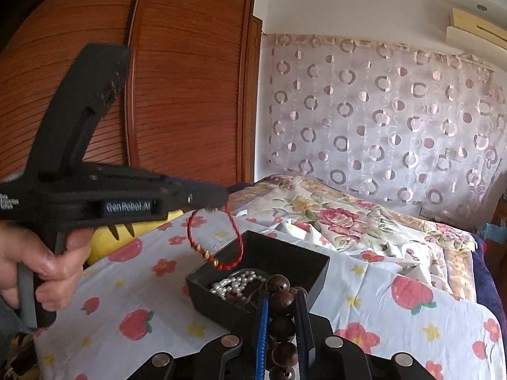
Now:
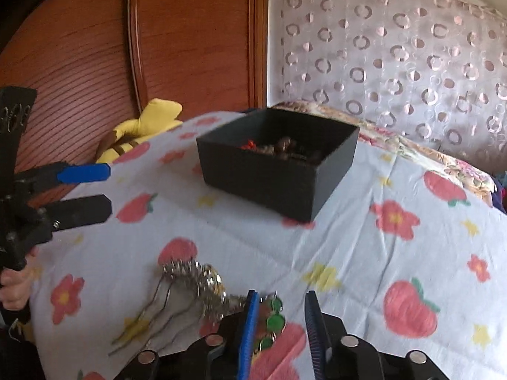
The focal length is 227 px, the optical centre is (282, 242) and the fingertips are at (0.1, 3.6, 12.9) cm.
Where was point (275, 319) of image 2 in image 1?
out of view
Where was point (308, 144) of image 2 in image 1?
[290, 272]
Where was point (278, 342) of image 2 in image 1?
out of view
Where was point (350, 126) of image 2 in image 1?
[325, 255]
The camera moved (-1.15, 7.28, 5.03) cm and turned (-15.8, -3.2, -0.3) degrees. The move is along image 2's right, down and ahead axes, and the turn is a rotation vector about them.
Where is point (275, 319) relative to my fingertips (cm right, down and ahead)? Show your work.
Same point in image 1: out of view, so can't triangulate
Depth ~ 12.1 cm
Right of the camera ~ -0.4 cm
Down from the camera ~ 4.3 cm
From the fingertips = (right, down, depth) - fingertips = (-0.4, 4.3, 12.1) - (0.1, 3.6, 12.9) = (-0.5, 0.7, -0.8) cm
Between the fingers? yes
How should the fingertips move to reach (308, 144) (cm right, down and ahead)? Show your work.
Same point in image 1: (290, 272)
Lens distortion: too large to triangulate
Depth ~ 26.0 cm
Right of the camera ~ 3.3 cm
Down from the camera ~ -12.0 cm
From the fingertips = (right, down, depth) - fingertips = (3.3, -12.0, 26.0) - (0.1, 3.6, 12.9) = (3.2, -15.6, 13.1) cm
Between the fingers? no
